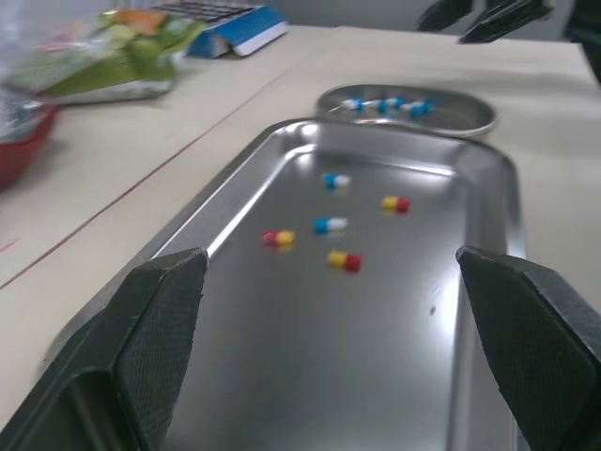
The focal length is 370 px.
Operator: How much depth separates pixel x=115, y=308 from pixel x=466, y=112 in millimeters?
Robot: 320
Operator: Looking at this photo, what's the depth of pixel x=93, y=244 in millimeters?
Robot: 258
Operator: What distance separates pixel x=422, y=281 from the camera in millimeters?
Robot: 225
